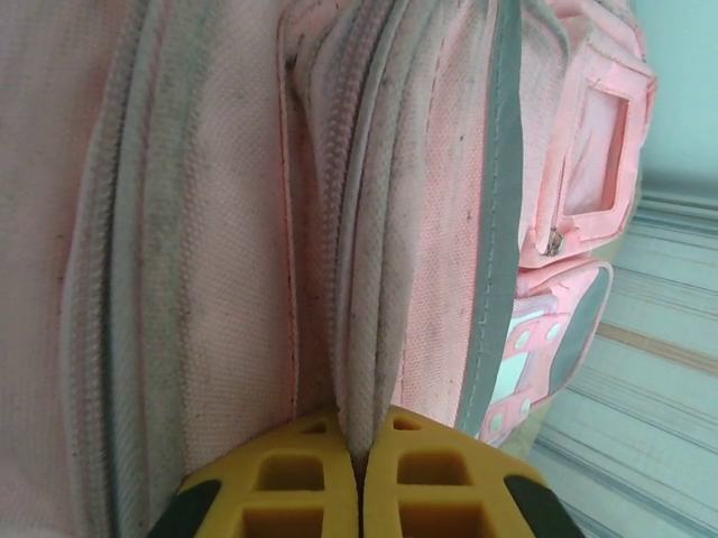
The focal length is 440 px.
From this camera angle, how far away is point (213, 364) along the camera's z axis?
70 mm

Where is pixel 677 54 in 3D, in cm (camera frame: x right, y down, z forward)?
(42.4, -27.9, 56.9)

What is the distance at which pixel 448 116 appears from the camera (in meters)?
0.087

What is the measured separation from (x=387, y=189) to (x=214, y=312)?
0.033 m

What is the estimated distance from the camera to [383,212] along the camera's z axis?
0.227 ft

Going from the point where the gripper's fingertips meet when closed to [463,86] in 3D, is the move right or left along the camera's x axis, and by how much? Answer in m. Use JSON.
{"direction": "right", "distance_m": 0.021}

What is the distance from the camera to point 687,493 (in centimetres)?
60.3

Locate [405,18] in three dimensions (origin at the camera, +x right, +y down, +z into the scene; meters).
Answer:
(0.008, -0.039, 0.068)

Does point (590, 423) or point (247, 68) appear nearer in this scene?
point (247, 68)

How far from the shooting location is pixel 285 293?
7.8cm

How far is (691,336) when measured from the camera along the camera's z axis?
0.671 metres

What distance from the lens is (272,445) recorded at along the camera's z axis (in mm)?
74

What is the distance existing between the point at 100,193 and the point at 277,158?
2.7 cm

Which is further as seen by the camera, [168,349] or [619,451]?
[619,451]

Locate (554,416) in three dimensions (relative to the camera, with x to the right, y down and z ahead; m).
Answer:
(0.336, 0.252, 0.727)

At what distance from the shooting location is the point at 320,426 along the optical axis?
81mm

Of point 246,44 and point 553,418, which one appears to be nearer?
point 246,44

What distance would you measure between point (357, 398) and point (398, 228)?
2.9cm

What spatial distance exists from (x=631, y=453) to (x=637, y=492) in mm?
53

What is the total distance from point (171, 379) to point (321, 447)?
27 millimetres

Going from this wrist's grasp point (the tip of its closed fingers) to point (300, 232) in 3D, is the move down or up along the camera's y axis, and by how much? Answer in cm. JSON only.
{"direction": "up", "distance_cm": 4.0}

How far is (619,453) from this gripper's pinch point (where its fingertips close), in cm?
74.1

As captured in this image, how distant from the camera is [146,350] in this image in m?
0.062

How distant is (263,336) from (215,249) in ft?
0.060

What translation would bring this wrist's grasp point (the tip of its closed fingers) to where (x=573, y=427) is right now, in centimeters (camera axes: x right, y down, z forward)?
(35.7, 22.9, 61.2)
